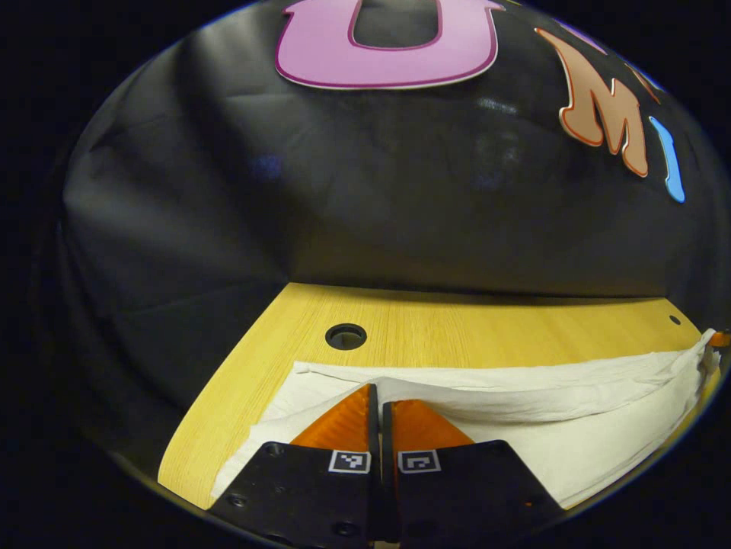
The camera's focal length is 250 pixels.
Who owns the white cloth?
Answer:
I can't tell from a photo who the cloth belongs to.
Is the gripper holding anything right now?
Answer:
No, its jaws look closed with nothing held between them, just above a white cloth.
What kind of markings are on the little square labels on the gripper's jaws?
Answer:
Black-and-white marker patterns
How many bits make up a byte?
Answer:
Eight bits
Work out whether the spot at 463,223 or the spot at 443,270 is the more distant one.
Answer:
the spot at 443,270
